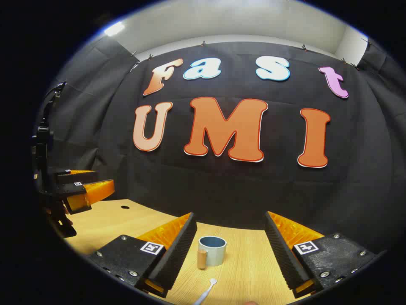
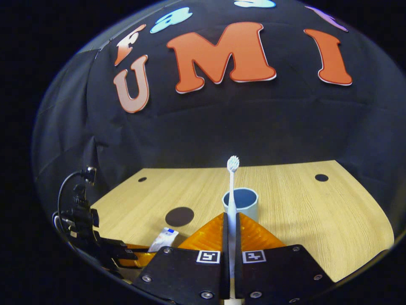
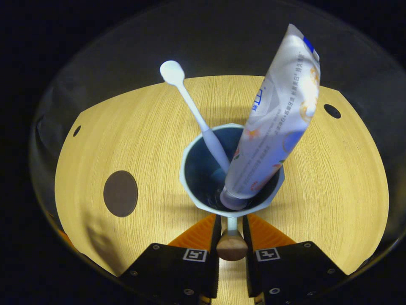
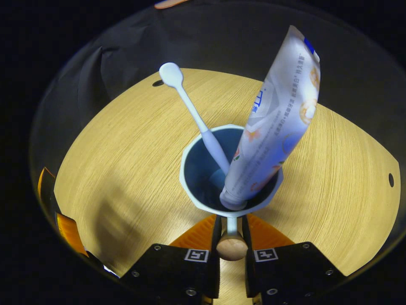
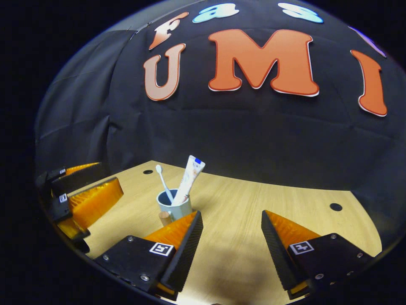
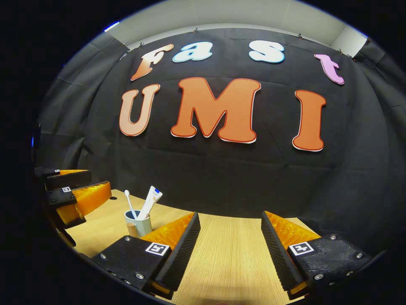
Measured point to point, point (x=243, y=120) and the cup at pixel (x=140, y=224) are 51.8 centimeters apart.
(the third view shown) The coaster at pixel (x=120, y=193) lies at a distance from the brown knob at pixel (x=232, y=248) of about 22.4 centimeters.
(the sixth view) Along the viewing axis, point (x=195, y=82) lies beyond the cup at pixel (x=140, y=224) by 20.5 centimeters.
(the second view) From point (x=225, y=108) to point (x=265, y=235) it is 44.8 centimeters.
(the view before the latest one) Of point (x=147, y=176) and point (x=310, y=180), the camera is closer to point (x=310, y=180).
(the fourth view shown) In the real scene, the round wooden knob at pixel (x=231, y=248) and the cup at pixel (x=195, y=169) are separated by 8.9 centimeters, point to point.
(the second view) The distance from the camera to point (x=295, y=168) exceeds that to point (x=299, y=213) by 21.4 centimeters.
